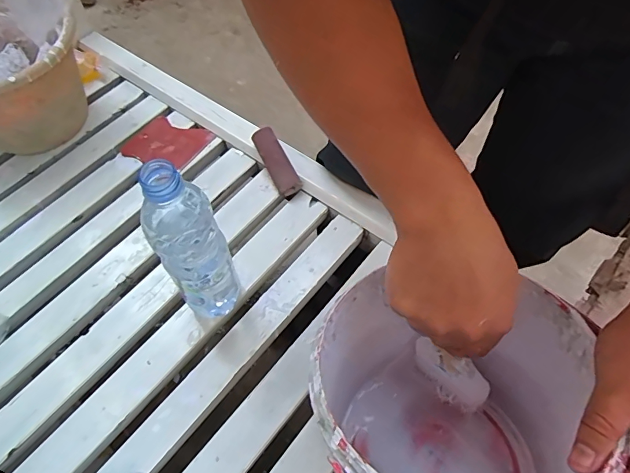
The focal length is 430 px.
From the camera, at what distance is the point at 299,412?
461 millimetres

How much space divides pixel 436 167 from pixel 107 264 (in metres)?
0.46

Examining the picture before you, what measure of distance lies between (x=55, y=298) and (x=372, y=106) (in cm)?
48.3

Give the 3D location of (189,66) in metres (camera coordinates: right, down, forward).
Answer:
(-0.415, -0.560, 1.388)

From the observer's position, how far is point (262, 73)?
52.38 inches

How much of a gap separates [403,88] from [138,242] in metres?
0.43

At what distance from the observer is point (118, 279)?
0.54m

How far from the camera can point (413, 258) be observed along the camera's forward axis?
26.3cm

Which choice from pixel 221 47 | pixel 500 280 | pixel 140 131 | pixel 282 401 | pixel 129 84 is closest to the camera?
pixel 500 280

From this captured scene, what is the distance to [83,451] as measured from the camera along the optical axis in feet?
1.40

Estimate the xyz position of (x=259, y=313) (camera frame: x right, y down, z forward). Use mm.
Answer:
(-67, 93, 515)

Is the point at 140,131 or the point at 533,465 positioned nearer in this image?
the point at 533,465

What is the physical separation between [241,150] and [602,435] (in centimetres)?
54.4

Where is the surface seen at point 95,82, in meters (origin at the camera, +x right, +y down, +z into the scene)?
(-0.388, -0.272, 0.729)

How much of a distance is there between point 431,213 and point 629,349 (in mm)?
127

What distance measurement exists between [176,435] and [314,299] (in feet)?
0.73

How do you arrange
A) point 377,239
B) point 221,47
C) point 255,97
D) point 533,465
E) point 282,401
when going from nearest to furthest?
point 533,465 → point 282,401 → point 377,239 → point 255,97 → point 221,47

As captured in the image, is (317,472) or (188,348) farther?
(188,348)

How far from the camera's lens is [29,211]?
0.59 m

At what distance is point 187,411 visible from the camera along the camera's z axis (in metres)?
0.45

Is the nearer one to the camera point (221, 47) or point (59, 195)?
point (59, 195)

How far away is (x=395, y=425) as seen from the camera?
43.0cm

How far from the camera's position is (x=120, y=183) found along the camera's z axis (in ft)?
2.03
